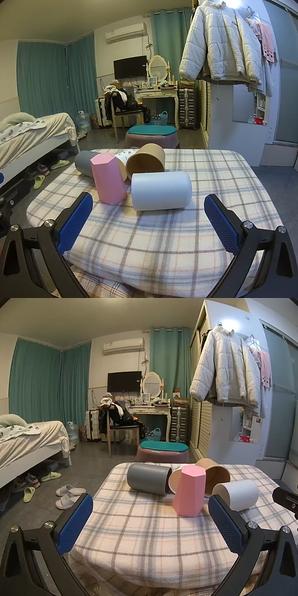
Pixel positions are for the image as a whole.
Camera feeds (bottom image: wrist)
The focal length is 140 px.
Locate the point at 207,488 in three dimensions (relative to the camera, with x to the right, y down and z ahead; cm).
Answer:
(16.1, 11.3, 35.2)

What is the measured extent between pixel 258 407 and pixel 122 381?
2518mm

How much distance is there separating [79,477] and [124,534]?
1.391m

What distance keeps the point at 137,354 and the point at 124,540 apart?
316.3 cm

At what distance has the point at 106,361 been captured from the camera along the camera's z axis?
2664mm

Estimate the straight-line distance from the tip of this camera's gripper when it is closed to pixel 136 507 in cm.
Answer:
18.8

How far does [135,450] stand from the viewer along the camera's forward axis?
229.4 centimetres

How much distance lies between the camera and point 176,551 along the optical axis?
179mm

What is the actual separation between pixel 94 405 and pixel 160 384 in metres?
1.577

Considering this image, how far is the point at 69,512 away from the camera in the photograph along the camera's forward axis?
75 mm

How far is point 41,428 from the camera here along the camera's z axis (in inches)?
46.24

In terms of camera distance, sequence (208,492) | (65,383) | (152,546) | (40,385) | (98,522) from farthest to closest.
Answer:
(65,383), (40,385), (208,492), (98,522), (152,546)

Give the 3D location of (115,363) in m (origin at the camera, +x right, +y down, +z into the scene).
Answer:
(-0.729, -1.836, 2.649)

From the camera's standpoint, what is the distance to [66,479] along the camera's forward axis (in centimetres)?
133.2

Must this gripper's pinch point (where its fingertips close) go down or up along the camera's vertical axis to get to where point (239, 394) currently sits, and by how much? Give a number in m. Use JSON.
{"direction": "up", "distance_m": 0.478}

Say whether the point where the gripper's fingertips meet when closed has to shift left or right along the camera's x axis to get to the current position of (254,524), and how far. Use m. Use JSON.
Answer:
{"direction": "right", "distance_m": 0.063}

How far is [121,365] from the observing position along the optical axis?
264.6 cm

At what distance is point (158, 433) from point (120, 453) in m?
0.682

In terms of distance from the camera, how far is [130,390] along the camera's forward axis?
2737 millimetres

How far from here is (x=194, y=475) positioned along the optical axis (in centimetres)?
23.9

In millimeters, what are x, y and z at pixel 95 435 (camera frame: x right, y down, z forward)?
(-1097, -250, 2749)

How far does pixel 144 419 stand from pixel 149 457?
193.5cm

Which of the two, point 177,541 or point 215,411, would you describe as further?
point 215,411

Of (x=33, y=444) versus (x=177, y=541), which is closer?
(x=177, y=541)

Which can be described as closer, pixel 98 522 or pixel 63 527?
pixel 63 527

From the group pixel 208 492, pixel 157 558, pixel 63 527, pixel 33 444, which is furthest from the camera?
pixel 33 444

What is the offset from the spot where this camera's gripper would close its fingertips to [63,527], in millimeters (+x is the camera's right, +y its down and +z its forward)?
(-51, 3, -68)
